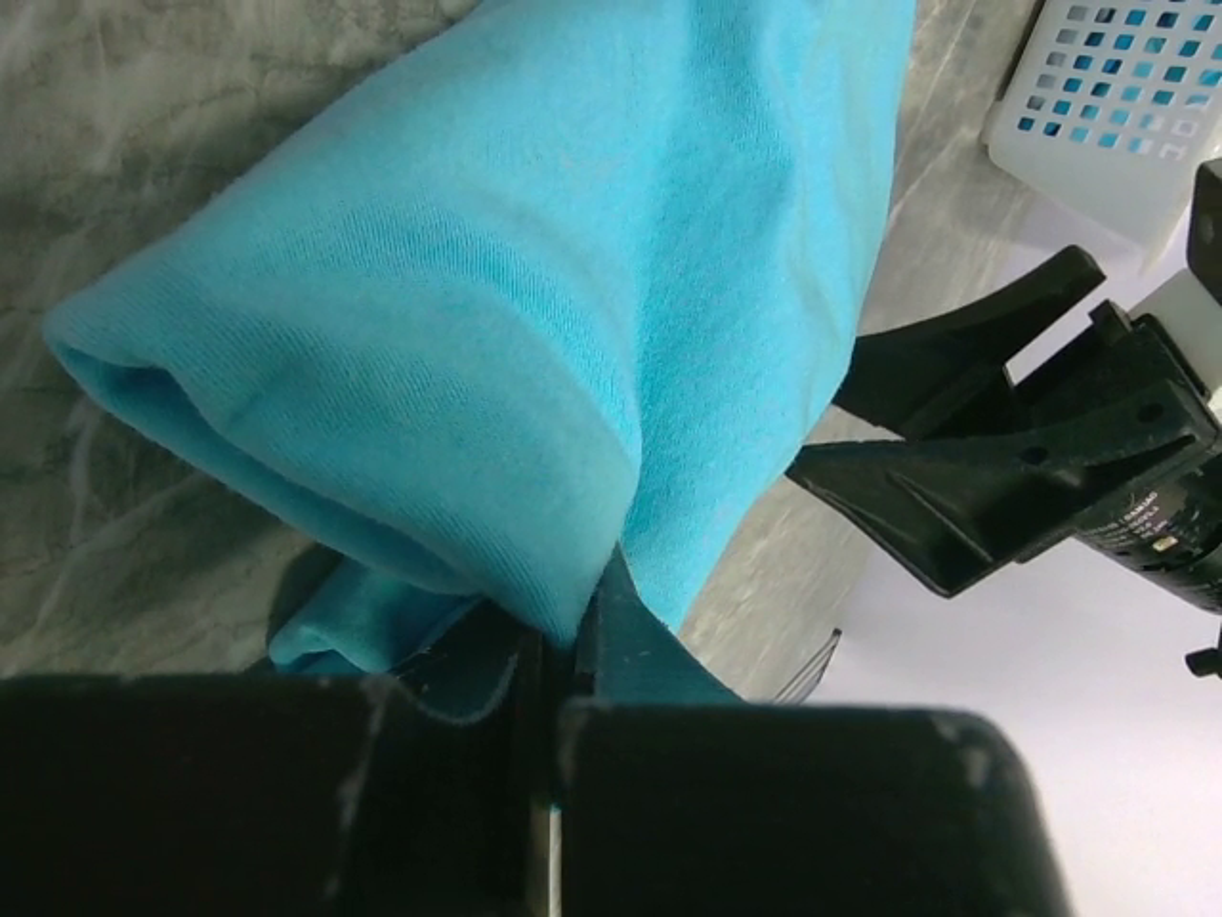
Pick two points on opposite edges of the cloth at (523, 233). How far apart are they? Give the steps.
Real size ~ 11.3 cm
Edge pixels: (399, 61), (734, 526)
Size in the image = sqrt((734 - 399)**2 + (526 - 61)**2) = 573 px
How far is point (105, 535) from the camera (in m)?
0.120
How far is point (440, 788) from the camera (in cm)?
4.8
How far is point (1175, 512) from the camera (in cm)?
26.6
